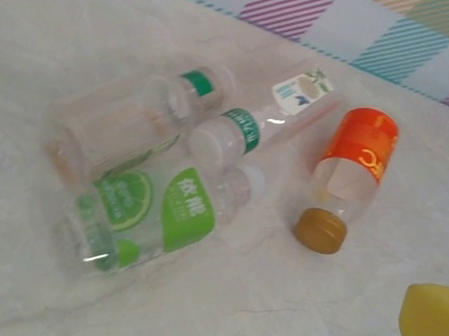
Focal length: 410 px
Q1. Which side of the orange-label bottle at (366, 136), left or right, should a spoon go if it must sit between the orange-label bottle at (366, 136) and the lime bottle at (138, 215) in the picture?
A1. left

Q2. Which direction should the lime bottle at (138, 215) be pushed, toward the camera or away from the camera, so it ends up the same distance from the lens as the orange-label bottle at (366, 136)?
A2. away from the camera

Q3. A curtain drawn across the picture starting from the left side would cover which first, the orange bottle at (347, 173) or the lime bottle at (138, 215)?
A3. the lime bottle

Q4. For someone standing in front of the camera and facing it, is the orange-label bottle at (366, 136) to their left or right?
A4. left

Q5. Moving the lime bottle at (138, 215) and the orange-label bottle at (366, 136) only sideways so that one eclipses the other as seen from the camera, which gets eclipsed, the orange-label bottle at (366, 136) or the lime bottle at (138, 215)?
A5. the orange-label bottle

